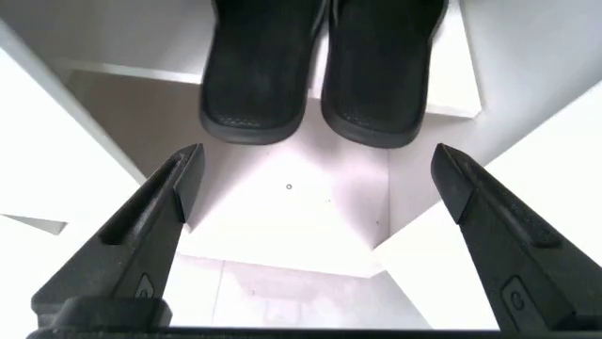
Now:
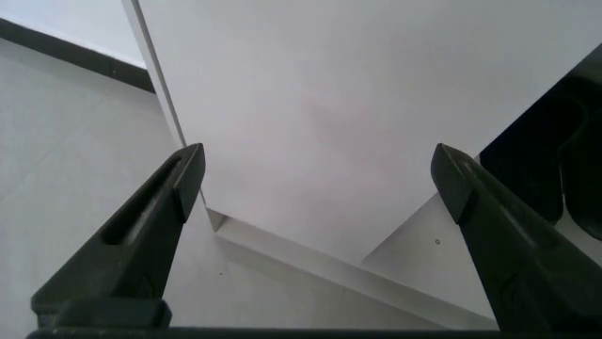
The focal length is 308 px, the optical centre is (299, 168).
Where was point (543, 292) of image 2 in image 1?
on the gripper
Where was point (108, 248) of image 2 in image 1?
on the gripper
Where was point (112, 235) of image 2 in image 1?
on the gripper
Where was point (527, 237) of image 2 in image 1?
on the gripper
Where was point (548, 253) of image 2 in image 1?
on the gripper
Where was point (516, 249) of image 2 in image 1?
on the gripper
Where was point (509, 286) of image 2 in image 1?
on the gripper
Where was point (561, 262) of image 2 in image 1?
on the gripper
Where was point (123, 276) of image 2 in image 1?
on the gripper
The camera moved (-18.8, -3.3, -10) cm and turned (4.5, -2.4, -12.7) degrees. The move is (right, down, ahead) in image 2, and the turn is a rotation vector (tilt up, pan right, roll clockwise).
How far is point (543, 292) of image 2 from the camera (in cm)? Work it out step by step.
Same point in image 1: it moves with the camera, so can't triangulate
Estimated depth ≈ 6.8 cm
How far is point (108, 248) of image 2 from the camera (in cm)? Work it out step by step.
Same point in image 1: it moves with the camera, so can't triangulate
Estimated depth ≈ 7.3 cm
